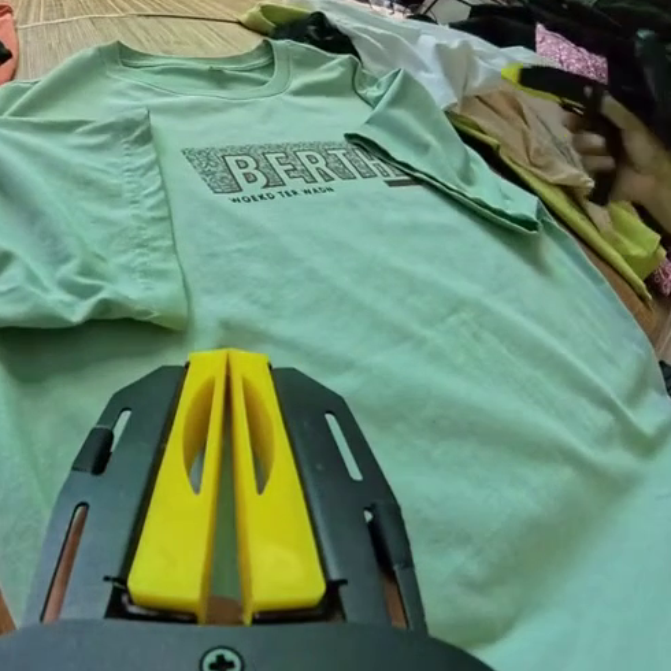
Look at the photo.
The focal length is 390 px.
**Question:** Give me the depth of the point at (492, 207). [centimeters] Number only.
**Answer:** 32.3

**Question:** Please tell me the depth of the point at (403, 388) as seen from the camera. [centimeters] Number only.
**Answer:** 18.6

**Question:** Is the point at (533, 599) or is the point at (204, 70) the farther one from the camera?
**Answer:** point at (204, 70)

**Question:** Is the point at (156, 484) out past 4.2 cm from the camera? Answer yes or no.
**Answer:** yes

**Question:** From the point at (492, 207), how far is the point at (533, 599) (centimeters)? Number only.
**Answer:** 28.7

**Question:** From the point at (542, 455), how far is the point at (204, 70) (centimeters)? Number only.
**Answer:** 41.4

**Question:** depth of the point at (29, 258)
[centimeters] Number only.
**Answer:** 13.1

